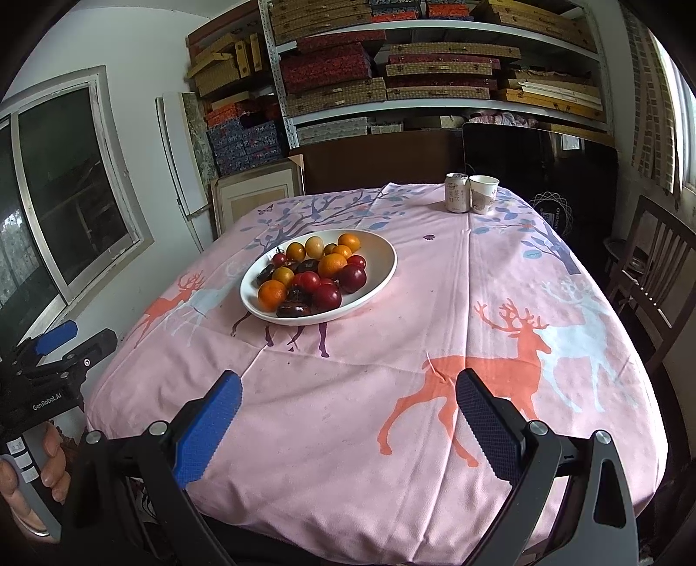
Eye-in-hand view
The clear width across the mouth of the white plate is 24 centimetres.
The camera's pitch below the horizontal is 35°.
